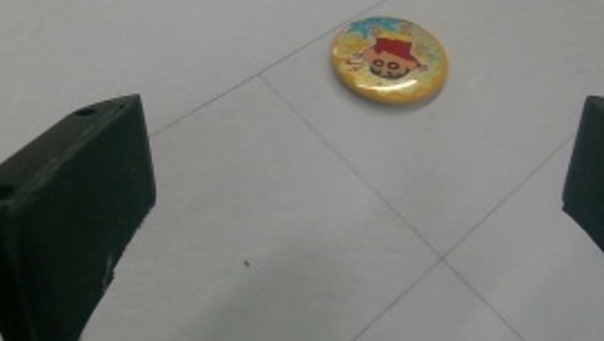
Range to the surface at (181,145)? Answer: 16.5 centimeters.
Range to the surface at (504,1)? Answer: 20.3 centimeters.
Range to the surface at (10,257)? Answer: 6.3 centimeters.
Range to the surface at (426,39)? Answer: 18.3 centimeters.
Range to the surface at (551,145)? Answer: 16.7 centimeters.
